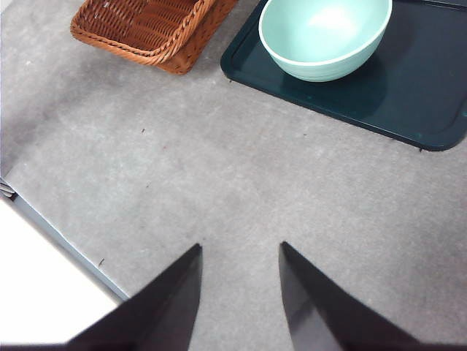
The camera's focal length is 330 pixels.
offset from gripper axis to the bowl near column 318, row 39 (inches; use signs: + is left and up) = [-3, 3]
planar gripper move to the dark green tray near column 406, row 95 (inches; use signs: + is left and up) = [-6, 1]
